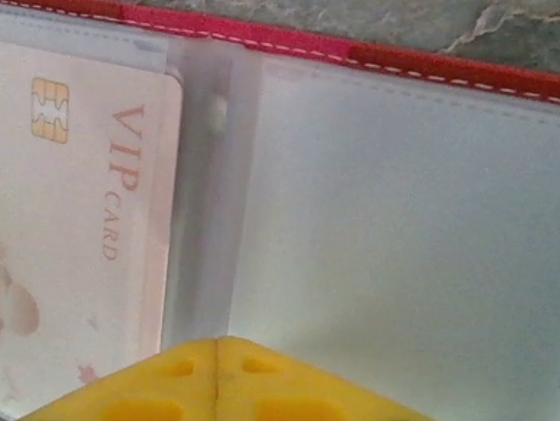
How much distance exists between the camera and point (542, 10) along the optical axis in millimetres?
77

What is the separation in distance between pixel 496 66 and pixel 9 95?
9.5 cm

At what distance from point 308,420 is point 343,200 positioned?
0.114 feet

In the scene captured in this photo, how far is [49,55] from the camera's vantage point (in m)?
0.107

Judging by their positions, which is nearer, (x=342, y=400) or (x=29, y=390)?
(x=342, y=400)

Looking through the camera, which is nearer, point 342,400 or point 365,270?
point 342,400

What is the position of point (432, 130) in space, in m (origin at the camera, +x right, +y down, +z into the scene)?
(0.023, -0.012, 0.086)

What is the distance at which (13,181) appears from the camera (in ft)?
0.397

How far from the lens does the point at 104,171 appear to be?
0.110 meters

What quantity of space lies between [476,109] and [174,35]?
52mm

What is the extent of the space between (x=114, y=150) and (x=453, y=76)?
0.208ft

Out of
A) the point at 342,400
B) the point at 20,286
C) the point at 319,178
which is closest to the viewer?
the point at 342,400

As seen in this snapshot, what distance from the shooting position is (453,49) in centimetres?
8.2

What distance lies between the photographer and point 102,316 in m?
0.123

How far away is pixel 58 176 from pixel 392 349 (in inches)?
2.92

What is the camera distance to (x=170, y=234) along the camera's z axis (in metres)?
0.109

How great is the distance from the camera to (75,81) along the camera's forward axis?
0.106m

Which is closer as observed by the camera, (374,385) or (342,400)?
(342,400)

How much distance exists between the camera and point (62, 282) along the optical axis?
12.4cm

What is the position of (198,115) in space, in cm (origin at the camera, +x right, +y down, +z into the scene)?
(-1.5, -1.7, 9.9)

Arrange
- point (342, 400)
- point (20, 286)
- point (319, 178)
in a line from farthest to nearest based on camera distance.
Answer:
point (20, 286) → point (319, 178) → point (342, 400)

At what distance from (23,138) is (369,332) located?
8.1 cm

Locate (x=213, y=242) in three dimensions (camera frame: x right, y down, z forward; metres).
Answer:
(-0.013, 0.006, 0.107)
